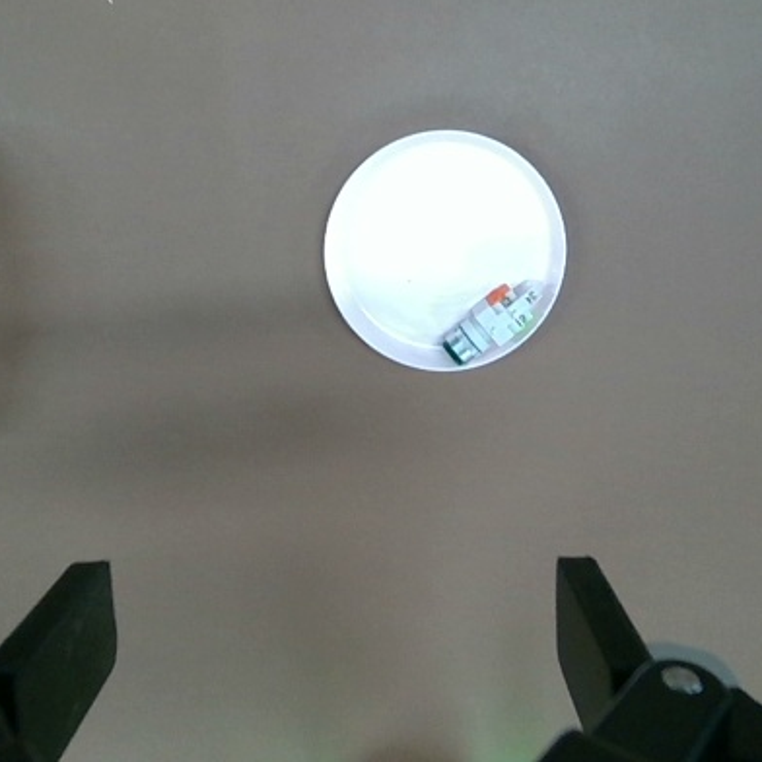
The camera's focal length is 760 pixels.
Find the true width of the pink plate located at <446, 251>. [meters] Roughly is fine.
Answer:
Approximately 0.19 meters.
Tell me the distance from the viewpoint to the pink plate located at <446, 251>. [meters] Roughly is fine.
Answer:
The pink plate located at <446, 251> sits about 0.59 meters away.
